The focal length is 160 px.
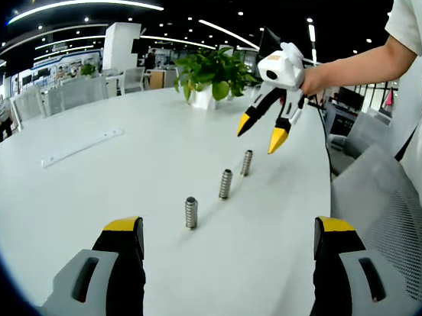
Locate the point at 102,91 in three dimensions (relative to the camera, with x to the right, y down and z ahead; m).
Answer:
(-0.729, -0.426, 0.831)

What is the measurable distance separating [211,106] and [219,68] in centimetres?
19.4

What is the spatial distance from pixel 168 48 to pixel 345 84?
22.445 ft

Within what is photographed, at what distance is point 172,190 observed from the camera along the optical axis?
28.0 centimetres

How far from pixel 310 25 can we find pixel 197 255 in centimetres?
514.4

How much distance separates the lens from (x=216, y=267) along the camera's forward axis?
0.552 ft

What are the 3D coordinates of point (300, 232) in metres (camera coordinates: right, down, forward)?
(0.143, 0.124, 0.214)

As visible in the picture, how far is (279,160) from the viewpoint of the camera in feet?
1.320

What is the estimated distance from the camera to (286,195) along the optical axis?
289 millimetres

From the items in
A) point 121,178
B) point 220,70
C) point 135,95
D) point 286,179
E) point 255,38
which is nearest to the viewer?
point 121,178

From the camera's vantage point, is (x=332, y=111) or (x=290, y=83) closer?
(x=290, y=83)

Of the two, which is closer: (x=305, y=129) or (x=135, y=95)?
(x=305, y=129)

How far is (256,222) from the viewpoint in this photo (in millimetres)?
235

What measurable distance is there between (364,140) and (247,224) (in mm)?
1683

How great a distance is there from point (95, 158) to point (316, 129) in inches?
36.84

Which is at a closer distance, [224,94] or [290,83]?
[290,83]

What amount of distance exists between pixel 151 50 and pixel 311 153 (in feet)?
22.178

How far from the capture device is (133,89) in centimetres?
264.0

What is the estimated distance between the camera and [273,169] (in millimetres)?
368

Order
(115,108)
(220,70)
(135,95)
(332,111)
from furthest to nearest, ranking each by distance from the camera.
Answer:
(332,111)
(135,95)
(115,108)
(220,70)

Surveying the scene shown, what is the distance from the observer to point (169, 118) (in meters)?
0.582

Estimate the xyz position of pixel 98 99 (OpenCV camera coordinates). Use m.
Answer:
(-0.741, -0.362, 0.813)

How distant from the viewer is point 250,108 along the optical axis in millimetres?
305
